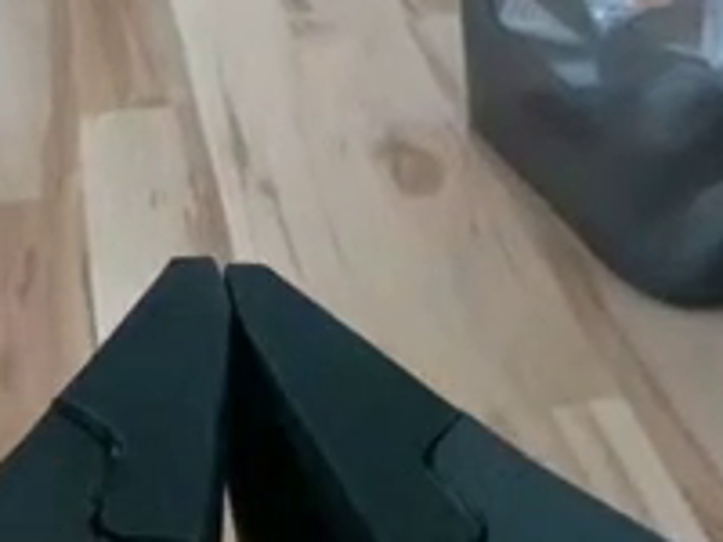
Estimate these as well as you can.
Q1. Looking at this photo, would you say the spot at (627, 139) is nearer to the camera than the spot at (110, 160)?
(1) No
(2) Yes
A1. 2

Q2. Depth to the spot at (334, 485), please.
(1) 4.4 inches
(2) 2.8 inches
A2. 2

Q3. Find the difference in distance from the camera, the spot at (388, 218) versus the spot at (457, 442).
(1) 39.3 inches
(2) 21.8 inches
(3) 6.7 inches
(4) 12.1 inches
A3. 4

